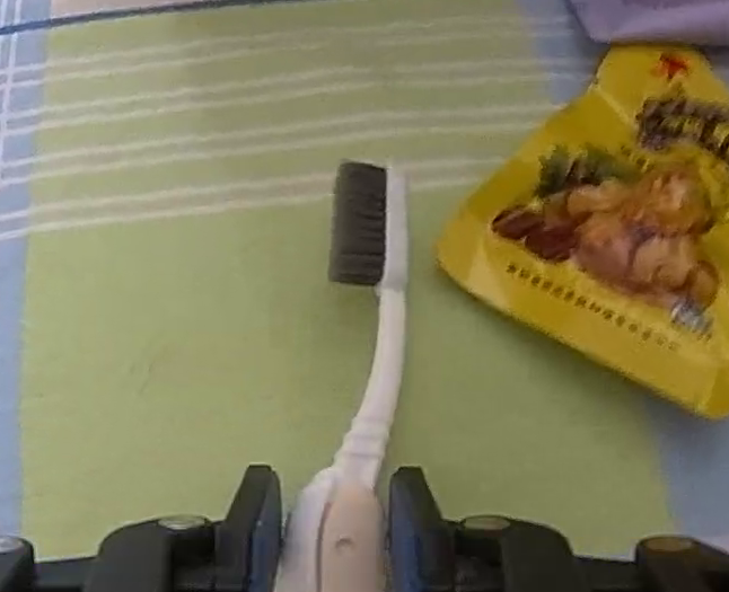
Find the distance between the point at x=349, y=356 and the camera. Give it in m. 0.196 metres or so.
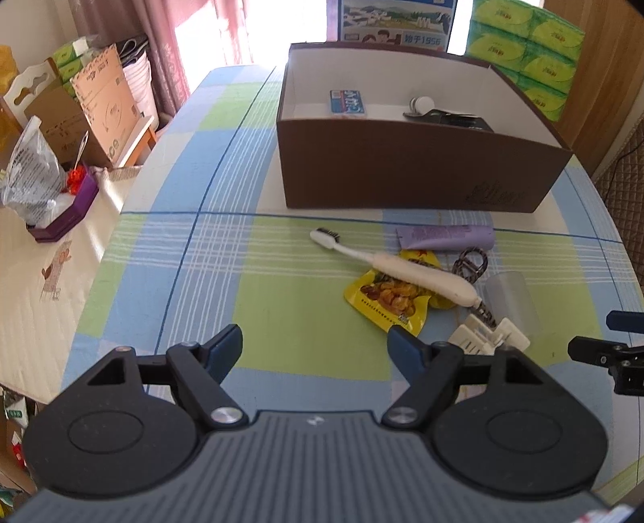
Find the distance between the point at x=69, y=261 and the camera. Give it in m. 0.634 metres or so.
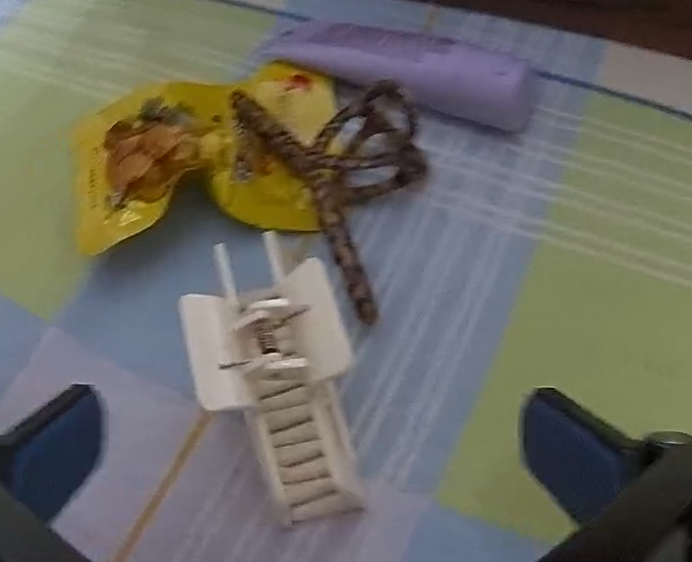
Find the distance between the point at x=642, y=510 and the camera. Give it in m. 0.076 metres or so.
